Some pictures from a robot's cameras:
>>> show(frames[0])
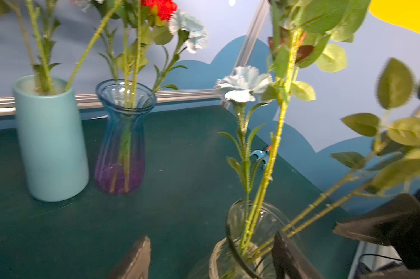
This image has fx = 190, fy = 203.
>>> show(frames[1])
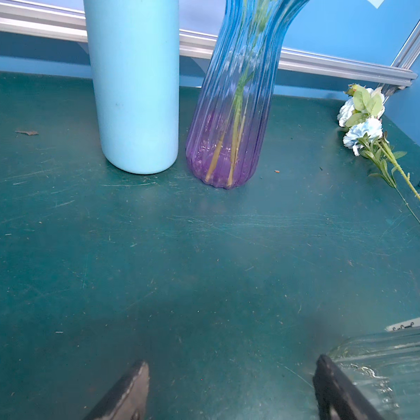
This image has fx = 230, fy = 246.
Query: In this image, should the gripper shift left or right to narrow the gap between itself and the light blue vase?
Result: left
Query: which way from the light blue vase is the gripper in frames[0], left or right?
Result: right
